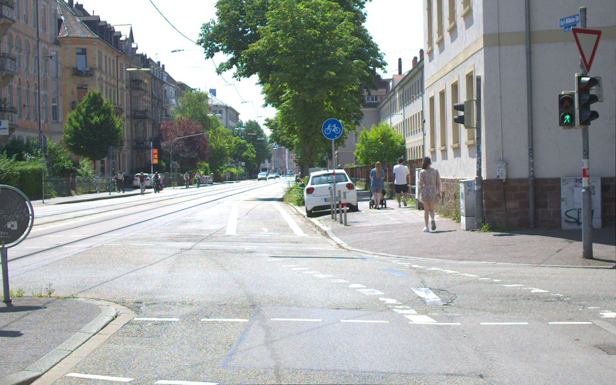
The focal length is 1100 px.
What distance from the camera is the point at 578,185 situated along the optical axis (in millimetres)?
22239

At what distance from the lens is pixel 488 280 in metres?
15.2

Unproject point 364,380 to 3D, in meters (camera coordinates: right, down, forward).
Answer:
(0.44, 1.41, 8.13)

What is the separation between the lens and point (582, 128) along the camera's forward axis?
1823 cm

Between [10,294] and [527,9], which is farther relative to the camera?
[527,9]

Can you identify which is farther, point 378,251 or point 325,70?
point 325,70

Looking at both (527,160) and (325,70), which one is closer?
(527,160)

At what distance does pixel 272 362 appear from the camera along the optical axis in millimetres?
8860

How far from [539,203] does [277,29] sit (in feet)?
103

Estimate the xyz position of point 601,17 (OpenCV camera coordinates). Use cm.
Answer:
(601, -346, 2235)

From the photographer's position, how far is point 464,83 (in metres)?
28.0

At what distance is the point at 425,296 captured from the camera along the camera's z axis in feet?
44.2

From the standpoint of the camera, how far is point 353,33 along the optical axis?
175 ft

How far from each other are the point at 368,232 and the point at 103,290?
1368 cm

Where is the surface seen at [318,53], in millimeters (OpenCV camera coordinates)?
(574, -6326, 51928)

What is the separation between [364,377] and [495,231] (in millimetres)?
14966

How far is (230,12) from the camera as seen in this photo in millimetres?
60826

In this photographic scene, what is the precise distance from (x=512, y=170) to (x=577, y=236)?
2.35 meters

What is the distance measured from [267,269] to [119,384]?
905cm

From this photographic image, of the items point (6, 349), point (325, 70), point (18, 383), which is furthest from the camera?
point (325, 70)

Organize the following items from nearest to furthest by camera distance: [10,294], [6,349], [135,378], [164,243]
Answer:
[135,378]
[6,349]
[10,294]
[164,243]

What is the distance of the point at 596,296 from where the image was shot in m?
13.1

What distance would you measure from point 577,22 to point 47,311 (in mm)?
11096
